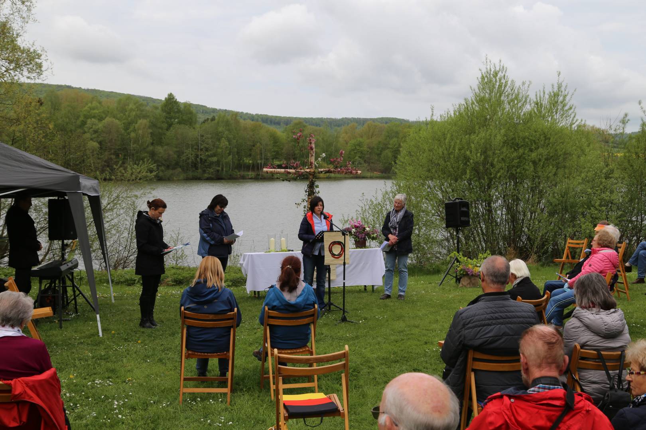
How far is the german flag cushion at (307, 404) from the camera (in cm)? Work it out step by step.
Endpoints: (283, 407), (336, 404)
Actual span ~ 34.6 cm
Apparent span = sqrt((336 - 283)**2 + (407 - 404)**2) = 53 px
Focal length ~ 510 px
Depth = focal length * actual span / apparent span = 510 * 34.6 / 53 = 332.9 cm
